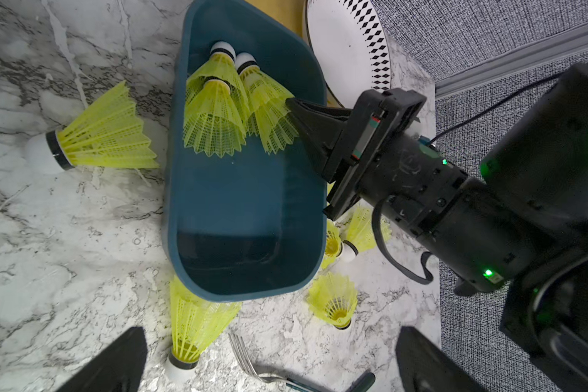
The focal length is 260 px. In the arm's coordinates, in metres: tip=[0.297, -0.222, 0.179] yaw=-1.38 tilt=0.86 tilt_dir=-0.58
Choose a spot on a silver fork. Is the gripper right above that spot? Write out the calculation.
Silver fork: at (236, 342)
Where the gripper would land: (143, 271)
Offset right in the picture ≈ 0.094 m
Offset up in the picture ≈ -0.078 m
Picture right, in the arm's axes = (cos(yaw), sin(yaw)) = (cos(-1.38), sin(-1.38)) = (0.190, -0.982)
Picture up, in the arm's axes = (-sin(yaw), cos(yaw)) = (0.982, 0.190)
Move = offset right * picture right + offset up * picture up = 0.094 * (0.190, -0.982) + (-0.078) * (0.982, 0.190) = (-0.059, -0.107) m
Goal = tip + move = (0.297, -0.222) + (-0.059, -0.107) = (0.238, -0.329) m
Distance to move = sqrt((-0.059)^2 + (-0.107)^2) = 0.122 m
Lined up (within 0.02 m)? 0.122 >= 0.02, so no
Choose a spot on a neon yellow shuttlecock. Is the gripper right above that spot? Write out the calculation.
Neon yellow shuttlecock: at (332, 297)
Where the gripper would land: (143, 271)
Offset right in the picture ≈ 0.220 m
Offset up in the picture ≈ -0.051 m
Picture right, in the arm's axes = (cos(yaw), sin(yaw)) = (cos(-1.38), sin(-1.38)) = (0.190, -0.982)
Picture up, in the arm's axes = (-sin(yaw), cos(yaw)) = (0.982, 0.190)
Move = offset right * picture right + offset up * picture up = 0.220 * (0.190, -0.982) + (-0.051) * (0.982, 0.190) = (-0.008, -0.226) m
Goal = tip + move = (0.297, -0.222) + (-0.008, -0.226) = (0.289, -0.448) m
Distance to move = sqrt((-0.008)^2 + (-0.226)^2) = 0.226 m
Lined up (within 0.02 m)? 0.226 >= 0.02, so no
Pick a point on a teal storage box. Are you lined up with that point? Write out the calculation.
Teal storage box: at (244, 219)
Where the gripper would land: (143, 271)
Offset right in the picture ≈ 0.101 m
Offset up in the picture ≈ 0.043 m
Picture right, in the arm's axes = (cos(yaw), sin(yaw)) = (cos(-1.38), sin(-1.38)) = (0.190, -0.982)
Picture up, in the arm's axes = (-sin(yaw), cos(yaw)) = (0.982, 0.190)
Move = offset right * picture right + offset up * picture up = 0.101 * (0.190, -0.982) + 0.043 * (0.982, 0.190) = (0.061, -0.091) m
Goal = tip + move = (0.297, -0.222) + (0.061, -0.091) = (0.358, -0.313) m
Distance to move = sqrt(0.061^2 + (-0.091)^2) = 0.110 m
Lined up (within 0.02 m)? 0.110 >= 0.02, so no
